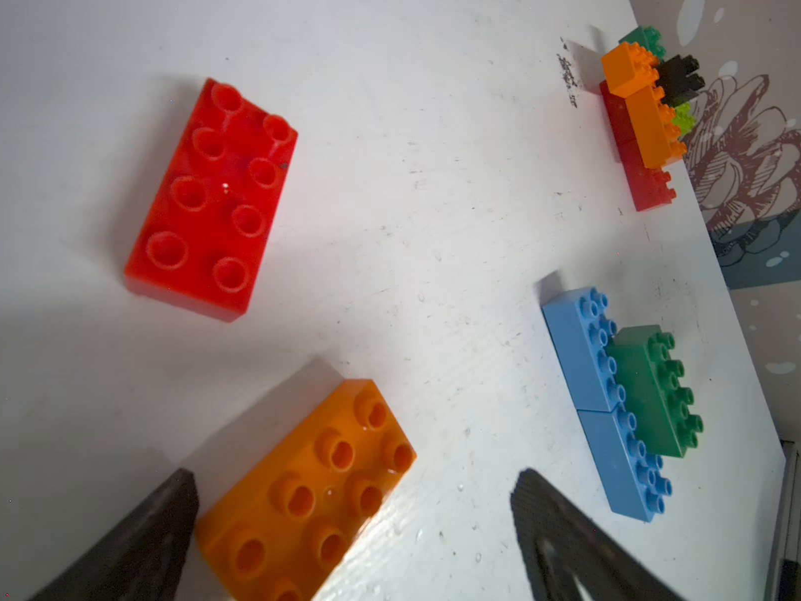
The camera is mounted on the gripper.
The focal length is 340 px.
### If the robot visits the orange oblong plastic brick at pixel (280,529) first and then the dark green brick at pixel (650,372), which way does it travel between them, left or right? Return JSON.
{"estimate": "right"}

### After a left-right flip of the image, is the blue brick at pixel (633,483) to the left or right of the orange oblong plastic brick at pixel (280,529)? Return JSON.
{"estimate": "left"}

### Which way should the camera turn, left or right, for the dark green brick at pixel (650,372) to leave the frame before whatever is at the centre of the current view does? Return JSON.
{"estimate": "left"}

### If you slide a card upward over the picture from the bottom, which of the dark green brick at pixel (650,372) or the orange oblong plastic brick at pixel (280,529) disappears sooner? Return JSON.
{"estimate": "the orange oblong plastic brick"}

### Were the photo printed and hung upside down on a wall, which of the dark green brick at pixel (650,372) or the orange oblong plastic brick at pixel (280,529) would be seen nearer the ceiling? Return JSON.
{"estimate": "the orange oblong plastic brick"}

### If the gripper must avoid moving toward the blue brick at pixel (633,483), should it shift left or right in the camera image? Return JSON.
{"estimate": "left"}

